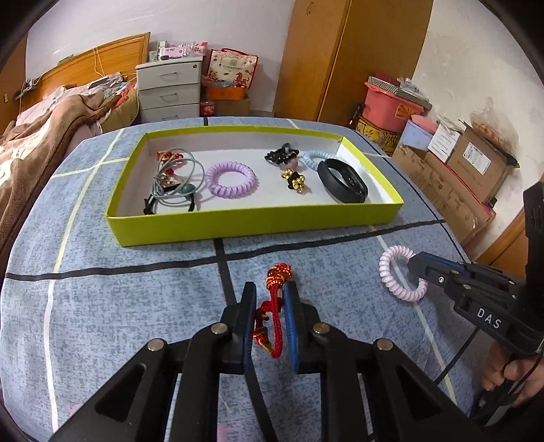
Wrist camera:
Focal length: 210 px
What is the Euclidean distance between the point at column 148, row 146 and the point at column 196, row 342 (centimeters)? about 24.0 cm
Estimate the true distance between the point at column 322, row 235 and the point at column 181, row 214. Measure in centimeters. about 11.7 cm
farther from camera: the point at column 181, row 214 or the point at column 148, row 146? the point at column 148, row 146
